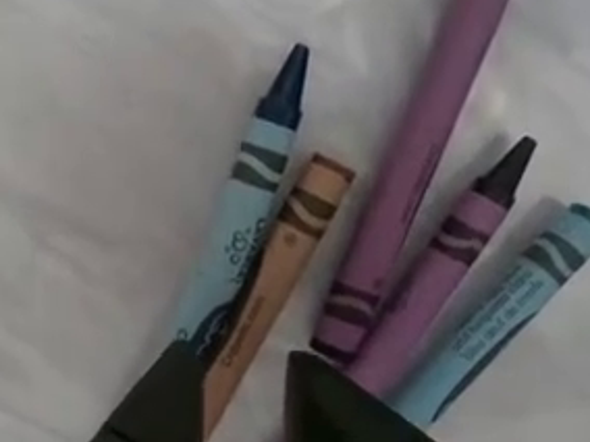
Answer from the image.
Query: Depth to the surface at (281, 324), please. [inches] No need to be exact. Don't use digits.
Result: Five inches.
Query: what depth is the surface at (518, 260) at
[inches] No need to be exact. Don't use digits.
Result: Five inches.
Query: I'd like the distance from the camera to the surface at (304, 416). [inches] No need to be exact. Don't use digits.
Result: Four inches.
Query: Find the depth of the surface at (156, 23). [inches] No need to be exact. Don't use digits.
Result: Four inches.
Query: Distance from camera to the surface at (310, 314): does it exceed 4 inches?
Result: Yes.
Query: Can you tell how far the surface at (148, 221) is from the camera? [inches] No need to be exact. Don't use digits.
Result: Five inches.
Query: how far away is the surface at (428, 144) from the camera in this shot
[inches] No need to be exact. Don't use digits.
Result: Five inches.
